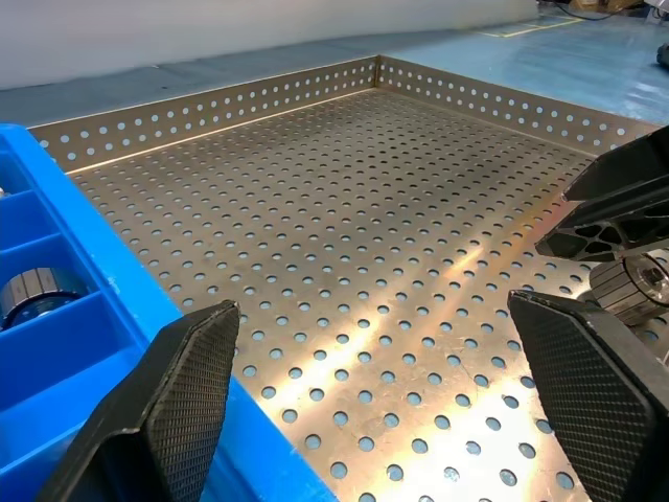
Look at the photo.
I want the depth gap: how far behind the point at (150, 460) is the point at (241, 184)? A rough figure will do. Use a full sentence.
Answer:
The range offset of the point at (241, 184) beyond the point at (150, 460) is 26 centimetres.
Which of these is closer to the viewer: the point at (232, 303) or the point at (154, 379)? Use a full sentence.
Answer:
Of the point at (232, 303) and the point at (154, 379), the one in front from the camera's view is the point at (154, 379).
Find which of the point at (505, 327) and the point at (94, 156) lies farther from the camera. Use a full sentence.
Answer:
Between the point at (505, 327) and the point at (94, 156), the object deeper in the scene is the point at (94, 156).
